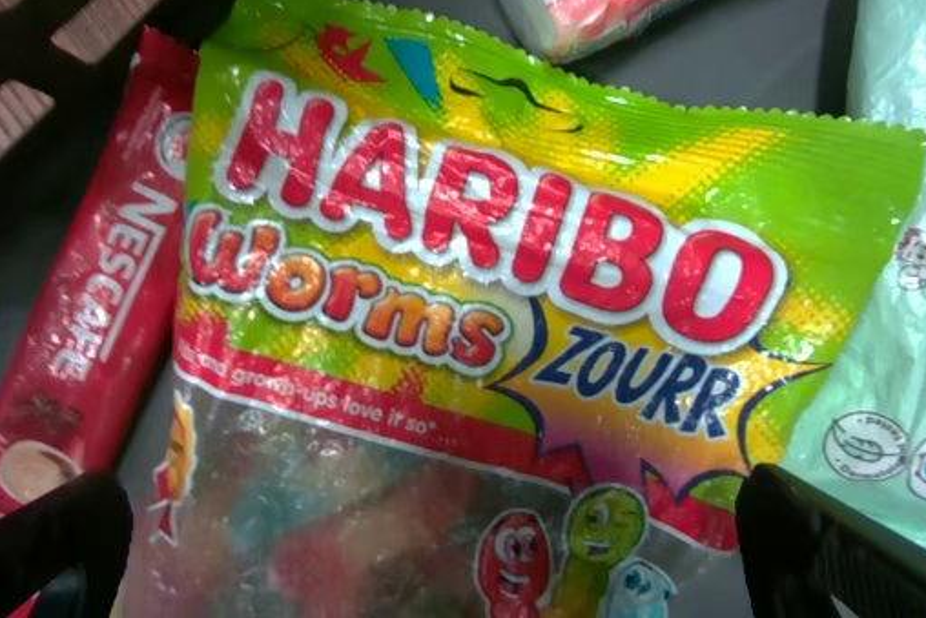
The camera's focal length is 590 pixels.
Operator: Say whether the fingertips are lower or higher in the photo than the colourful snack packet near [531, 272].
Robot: The fingertips are lower in the photo.
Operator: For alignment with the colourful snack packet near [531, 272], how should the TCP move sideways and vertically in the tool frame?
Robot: I'd say 18 mm right and 27 mm up.
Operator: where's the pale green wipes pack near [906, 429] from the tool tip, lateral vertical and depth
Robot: Travel 89 mm right, 0 mm up and 17 mm forward.
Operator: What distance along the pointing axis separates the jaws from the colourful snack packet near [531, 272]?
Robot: 30 mm or so.
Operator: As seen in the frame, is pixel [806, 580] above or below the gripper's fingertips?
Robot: Pixel [806, 580] appears below the gripper's fingertips in the frame.
